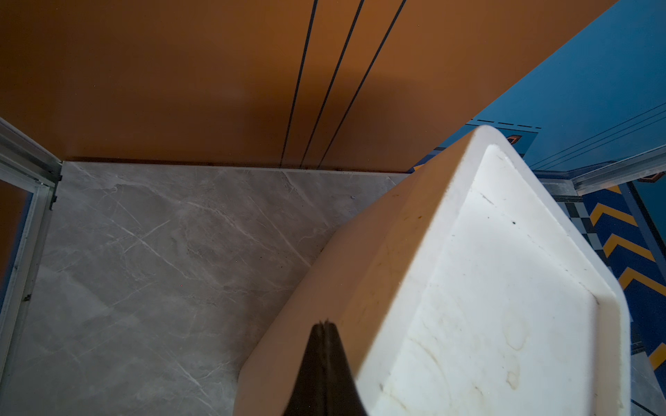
(1) Distance of the spot at pixel [481, 329] from camera < 9 centimetres? Write 1 for yes and 0 for no.
Solution: 0
(2) If I'm looking through this camera, how far away is the spot at pixel [229, 19]? Roughly is fine. Write numbers in words.
Solution: nineteen centimetres
(3) How long would a straight line from the spot at pixel [154, 301] to the spot at pixel [296, 192] be? Roughly is fine. Write numbers in words.
Solution: twenty-five centimetres
(4) What's the z-distance of the spot at pixel [90, 276] from the camera? Roughly is fine. Write numbers in words.
Solution: twenty-nine centimetres
(5) What's the depth to the spot at pixel [98, 300]? Roughly is fine. Write numbers in words.
Solution: twenty-nine centimetres
(6) Work out how far the spot at pixel [154, 301] is from the camera's viewpoint. Roughly is fine. Write numbers in words.
Solution: thirty-one centimetres
(7) How far into the scene is the spot at pixel [296, 192], counting from the camera? Roughly is fine. Write numbers in words.
Solution: forty-one centimetres
